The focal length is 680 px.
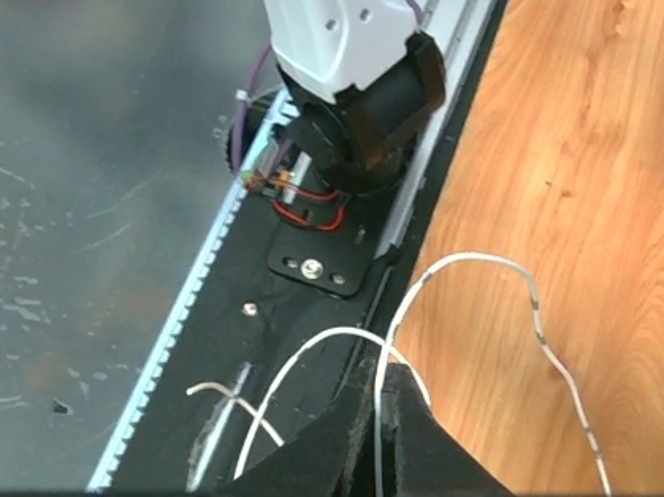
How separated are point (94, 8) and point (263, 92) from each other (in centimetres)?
16.7

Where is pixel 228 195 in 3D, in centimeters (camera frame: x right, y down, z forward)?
(-7.4, -3.8, 51.9)

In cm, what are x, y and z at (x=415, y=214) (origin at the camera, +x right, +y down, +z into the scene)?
(6.3, -2.4, 49.6)

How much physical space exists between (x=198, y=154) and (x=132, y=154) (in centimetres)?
5.1

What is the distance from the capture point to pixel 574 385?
436 millimetres

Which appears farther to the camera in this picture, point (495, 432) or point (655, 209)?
point (655, 209)

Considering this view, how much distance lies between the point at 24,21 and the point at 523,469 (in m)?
0.527

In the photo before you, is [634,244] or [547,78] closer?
[634,244]

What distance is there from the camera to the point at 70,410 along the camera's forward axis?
474 millimetres

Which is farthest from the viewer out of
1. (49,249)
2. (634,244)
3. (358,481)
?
(49,249)

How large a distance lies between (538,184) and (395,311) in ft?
0.467

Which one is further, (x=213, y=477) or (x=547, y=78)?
(x=547, y=78)

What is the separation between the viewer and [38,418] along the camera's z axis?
0.475 metres

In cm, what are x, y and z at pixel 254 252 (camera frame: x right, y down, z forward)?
(-5.3, 0.4, 49.8)

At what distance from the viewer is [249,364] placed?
1.538 ft

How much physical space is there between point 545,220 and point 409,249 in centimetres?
10.1

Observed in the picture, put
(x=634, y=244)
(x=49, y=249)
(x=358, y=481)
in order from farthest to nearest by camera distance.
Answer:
(x=49, y=249)
(x=634, y=244)
(x=358, y=481)

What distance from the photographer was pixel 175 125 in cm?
54.6

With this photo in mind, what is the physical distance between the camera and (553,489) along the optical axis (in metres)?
0.416

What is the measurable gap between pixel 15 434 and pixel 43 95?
262 millimetres

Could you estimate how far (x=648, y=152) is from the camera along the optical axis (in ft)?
1.610

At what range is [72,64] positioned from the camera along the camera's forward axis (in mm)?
578

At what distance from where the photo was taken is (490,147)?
1.668ft
